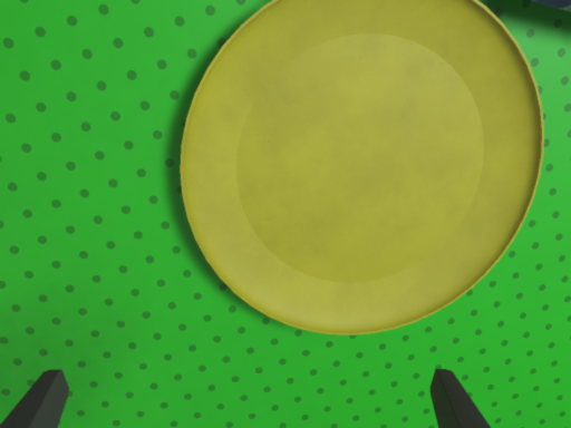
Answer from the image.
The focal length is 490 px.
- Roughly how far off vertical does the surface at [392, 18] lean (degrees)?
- 77 degrees
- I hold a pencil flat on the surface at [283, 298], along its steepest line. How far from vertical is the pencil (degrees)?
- 71 degrees
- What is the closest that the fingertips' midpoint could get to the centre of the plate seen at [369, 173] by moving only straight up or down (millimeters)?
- 91 mm
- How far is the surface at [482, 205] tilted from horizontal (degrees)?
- 13 degrees
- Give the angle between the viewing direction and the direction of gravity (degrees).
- 20 degrees
